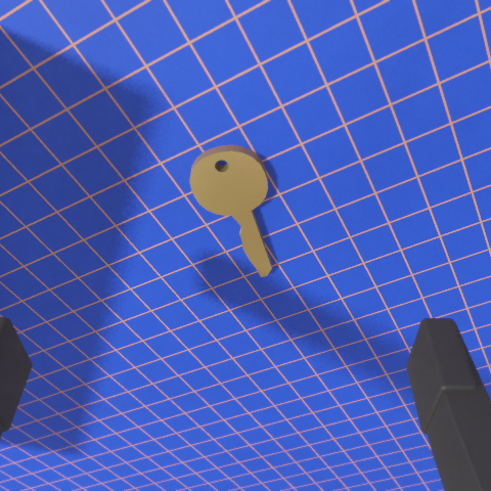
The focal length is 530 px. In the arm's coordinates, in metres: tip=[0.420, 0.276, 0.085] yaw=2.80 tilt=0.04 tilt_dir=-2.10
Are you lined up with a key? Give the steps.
Key: at (234, 194)
Where the gripper would land: (224, 212)
Error right in the image ≈ 0.004 m
Error up in the image ≈ 0.010 m
Image right, in the arm's axes = (cos(yaw), sin(yaw)) = (cos(2.80), sin(2.80)) = (-0.942, 0.335)
Image up, in the arm's axes = (-sin(yaw), cos(yaw)) = (-0.335, -0.942)
Move = error right × image right + error up × image up = 0.004 × (-0.942, 0.335) + 0.010 × (-0.335, -0.942) = (-0.007, -0.008) m
Goal = tip + move = (0.420, 0.276) + (-0.007, -0.008) = (0.413, 0.268) m
Length of the move = √((-0.007)² + (-0.008)²) = 0.011 m
Lined up (within 0.02 m)? 0.011 < 0.02, so yes
